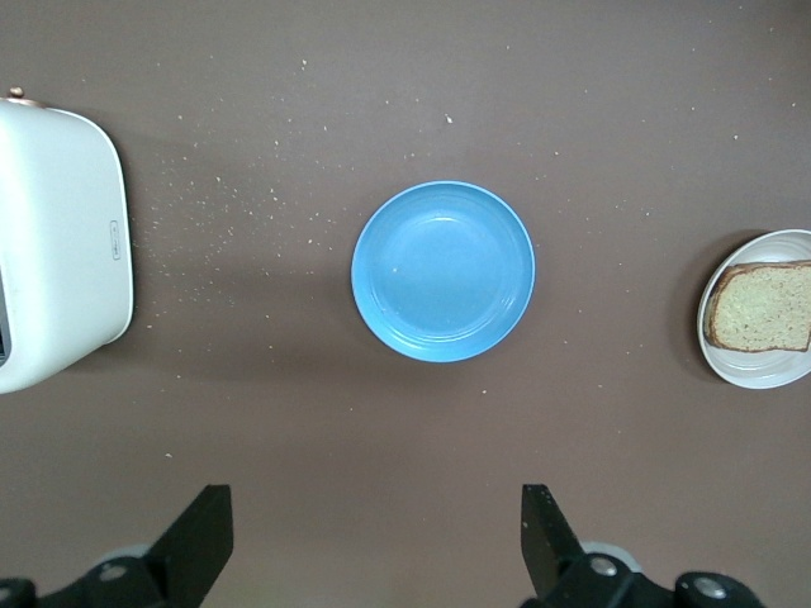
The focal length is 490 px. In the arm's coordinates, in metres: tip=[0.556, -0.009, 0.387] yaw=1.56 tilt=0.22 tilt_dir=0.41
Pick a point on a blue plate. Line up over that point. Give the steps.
Blue plate: at (444, 262)
Where the gripper would land: (368, 268)
Gap right in the image ≈ 0.083 m
Gap up in the image ≈ 0.003 m
Image right, in the arm's axes = (cos(yaw), sin(yaw)) = (cos(1.56), sin(1.56)) = (0.011, 1.000)
Image up, in the arm's axes = (-sin(yaw), cos(yaw)) = (-1.000, 0.011)
Move = gap right × image right + gap up × image up = 0.083 × (0.011, 1.000) + 0.003 × (-1.000, 0.011) = (-0.002, 0.083) m
Goal = tip + move = (0.556, -0.009) + (-0.002, 0.083) = (0.554, 0.074) m
Length of the move = √((-0.002)² + 0.083²) = 0.083 m
Lined up before moving (within 0.02 m)? 0.083 ≥ 0.02, so no
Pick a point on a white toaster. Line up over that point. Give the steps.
White toaster: at (66, 260)
Where the gripper would land: (368, 268)
Gap right in the image ≈ -0.240 m
Gap up in the image ≈ 0.038 m
Image right, in the arm's axes = (cos(yaw), sin(yaw)) = (cos(1.56), sin(1.56)) = (0.011, 1.000)
Image up, in the arm's axes = (-sin(yaw), cos(yaw)) = (-1.000, 0.011)
Move = gap right × image right + gap up × image up = -0.240 × (0.011, 1.000) + 0.038 × (-1.000, 0.011) = (-0.041, -0.240) m
Goal = tip + move = (0.556, -0.009) + (-0.041, -0.240) = (0.515, -0.249) m
Length of the move = √((-0.041)² + (-0.240)²) = 0.243 m
Lined up before moving (within 0.02 m)? 0.243 ≥ 0.02, so no
